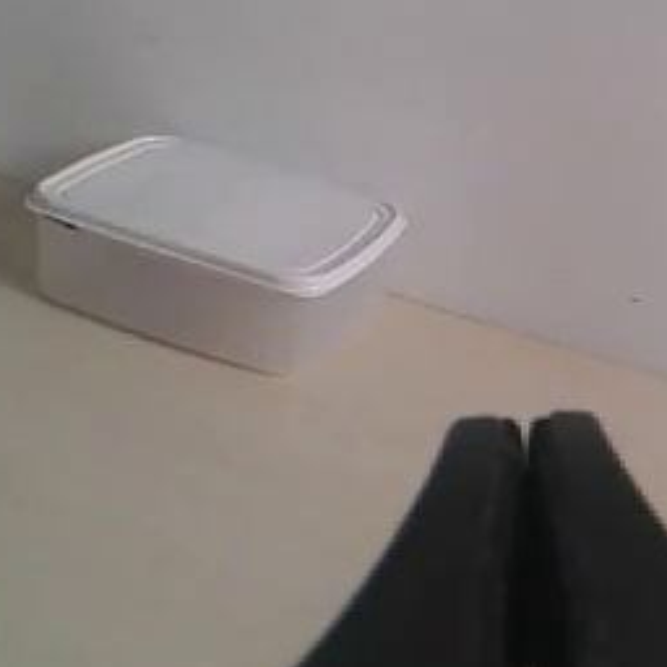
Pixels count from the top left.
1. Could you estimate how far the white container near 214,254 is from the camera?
Around 67.9 centimetres.
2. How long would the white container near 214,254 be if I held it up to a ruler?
Around 19.9 centimetres.
